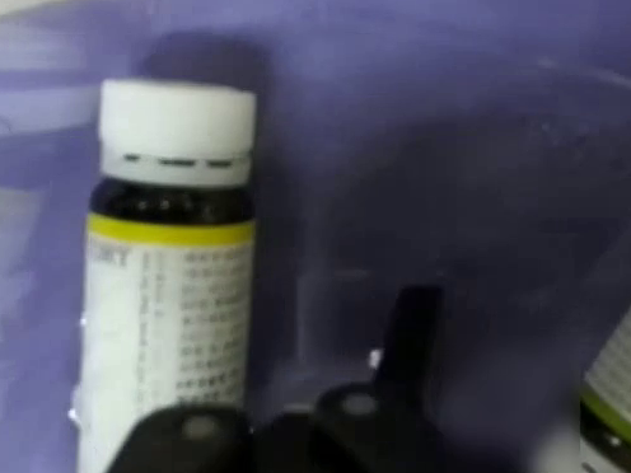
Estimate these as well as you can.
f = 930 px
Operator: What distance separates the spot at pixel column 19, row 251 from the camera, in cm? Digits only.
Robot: 16.6
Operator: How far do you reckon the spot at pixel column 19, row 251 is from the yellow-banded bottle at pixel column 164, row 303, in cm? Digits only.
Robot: 3.8
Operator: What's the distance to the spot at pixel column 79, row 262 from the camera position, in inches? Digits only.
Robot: 6.5
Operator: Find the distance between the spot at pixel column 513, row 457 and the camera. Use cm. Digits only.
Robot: 17.0
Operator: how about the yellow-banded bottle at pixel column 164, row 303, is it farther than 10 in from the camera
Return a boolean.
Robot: False
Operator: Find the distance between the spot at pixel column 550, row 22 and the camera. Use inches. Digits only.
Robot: 6.1
